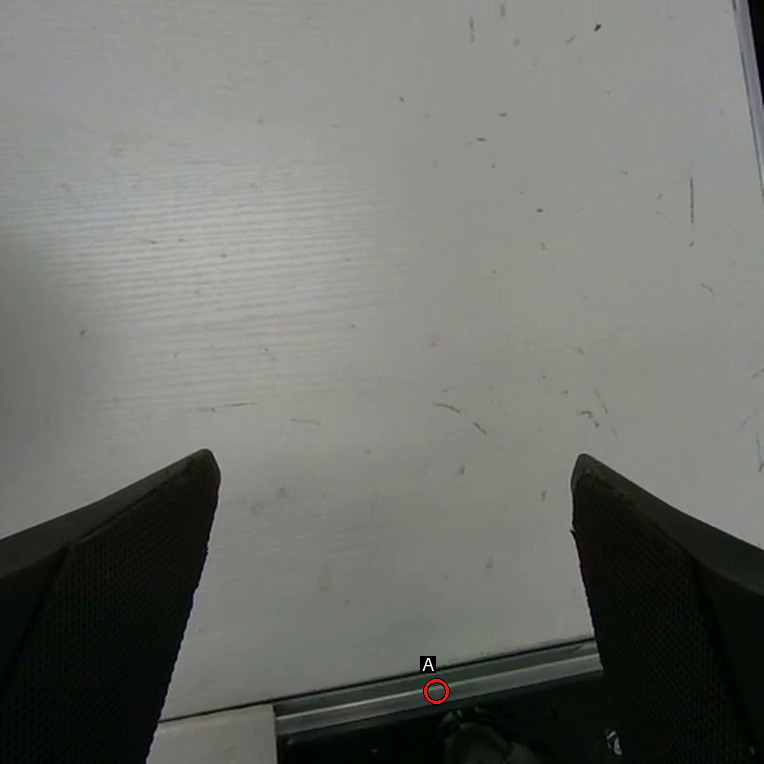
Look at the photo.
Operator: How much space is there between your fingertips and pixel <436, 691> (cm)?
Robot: about 25 cm
